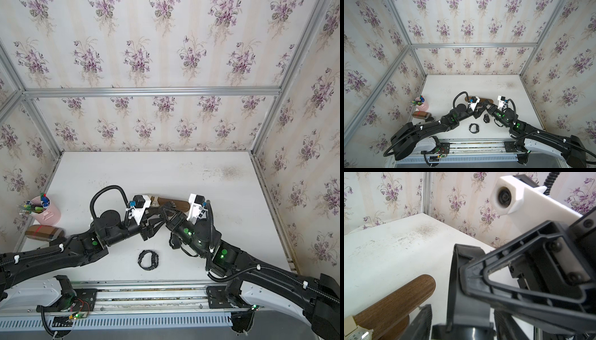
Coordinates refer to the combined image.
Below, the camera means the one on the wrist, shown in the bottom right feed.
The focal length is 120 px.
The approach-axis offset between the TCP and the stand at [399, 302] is 9 centimeters.
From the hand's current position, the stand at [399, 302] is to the left.
